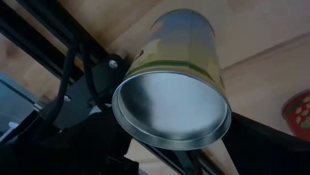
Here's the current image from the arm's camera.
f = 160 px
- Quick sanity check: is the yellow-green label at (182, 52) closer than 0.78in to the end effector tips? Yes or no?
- No
